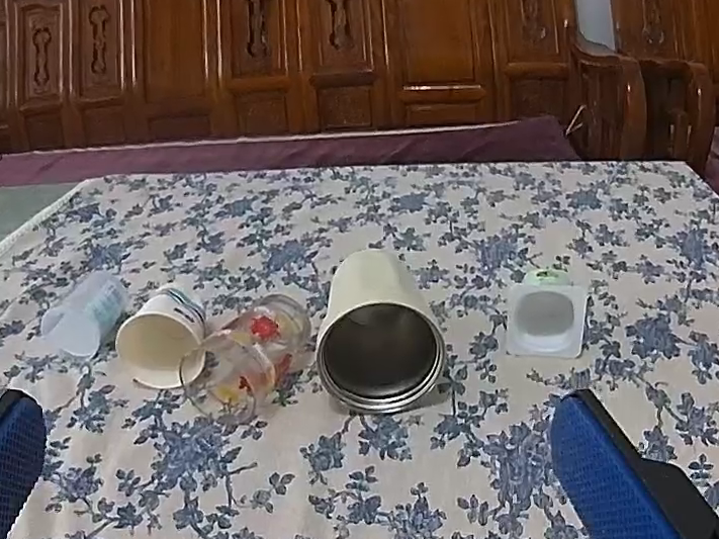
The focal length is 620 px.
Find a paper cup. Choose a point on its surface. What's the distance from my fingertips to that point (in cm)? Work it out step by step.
Where the fingertips would meet: at (303, 396), depth ≈ 12.9 cm
Paper cup: at (169, 330), depth ≈ 47.8 cm
Ahead = object depth - fingertip depth = 47.8 - 12.9 = 34.9 cm
Right of the fingertips ≈ -10.2 cm
Down from the fingertips ≈ 4.6 cm
Straight-line distance = √(ahead² + right² + down²) = √(34.9² + (-10.2)² + 4.6²) = 36.6 cm
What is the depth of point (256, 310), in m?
0.480
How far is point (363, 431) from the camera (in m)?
0.419
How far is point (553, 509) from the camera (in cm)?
32.7
